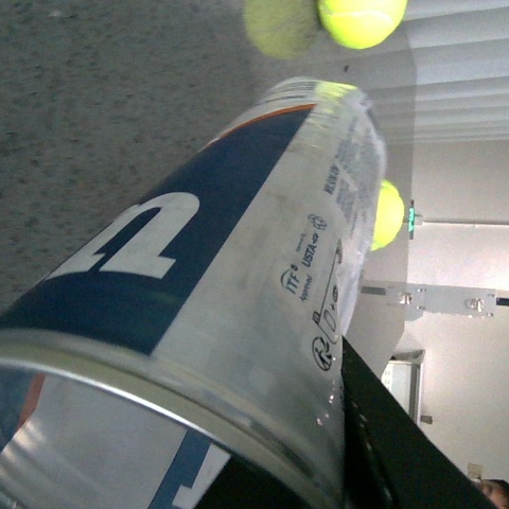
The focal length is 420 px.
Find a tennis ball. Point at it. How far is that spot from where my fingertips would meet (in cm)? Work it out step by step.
Where the fingertips would meet: pixel (307, 349), depth ≈ 10.2 cm
Tennis ball: pixel (358, 23), depth ≈ 30.5 cm
Forward = object depth − fingertip depth = 30.5 − 10.2 = 20.3 cm
Right of the fingertips ≈ 5.6 cm
Down from the fingertips ≈ -19.3 cm
Total distance = √(forward² + right² + down²) = √(20.3² + 5.6² + (-19.3)²) = 28.6 cm
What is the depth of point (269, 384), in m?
0.065
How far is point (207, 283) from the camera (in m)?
0.069
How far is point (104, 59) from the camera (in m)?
0.139
